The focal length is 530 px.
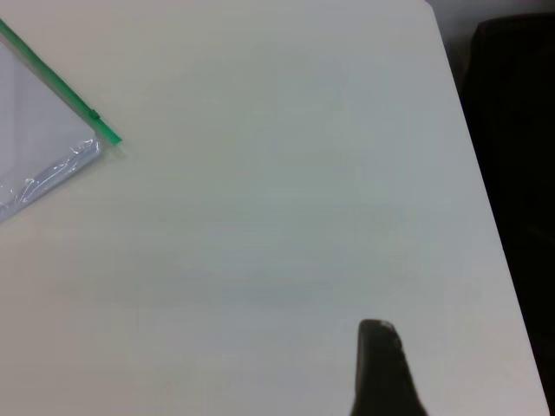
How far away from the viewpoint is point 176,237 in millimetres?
504

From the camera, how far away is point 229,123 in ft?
1.874

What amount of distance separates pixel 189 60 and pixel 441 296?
38.0 cm

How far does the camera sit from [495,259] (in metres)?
0.508

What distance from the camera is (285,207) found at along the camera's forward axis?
523mm

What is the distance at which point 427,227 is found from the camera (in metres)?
0.520

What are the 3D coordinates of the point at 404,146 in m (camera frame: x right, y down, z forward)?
(0.141, -0.070, 0.566)

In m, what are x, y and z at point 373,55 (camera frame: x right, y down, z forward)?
(0.119, -0.186, 0.629)

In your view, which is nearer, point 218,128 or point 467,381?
point 467,381

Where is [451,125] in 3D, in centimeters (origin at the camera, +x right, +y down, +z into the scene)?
(19.7, -9.6, 58.6)

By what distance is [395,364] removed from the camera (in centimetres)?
10.2

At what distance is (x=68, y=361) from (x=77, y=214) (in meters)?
0.142

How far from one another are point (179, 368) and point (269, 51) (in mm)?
377

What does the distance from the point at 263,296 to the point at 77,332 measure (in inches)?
6.38

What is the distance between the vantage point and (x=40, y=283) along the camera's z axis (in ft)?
1.557

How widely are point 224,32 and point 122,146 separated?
0.651ft

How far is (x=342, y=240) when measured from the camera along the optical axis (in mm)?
509

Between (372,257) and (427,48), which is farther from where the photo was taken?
(427,48)

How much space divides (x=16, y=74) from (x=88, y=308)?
29.6 centimetres

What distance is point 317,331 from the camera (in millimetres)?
465

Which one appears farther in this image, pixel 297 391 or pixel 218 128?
pixel 218 128
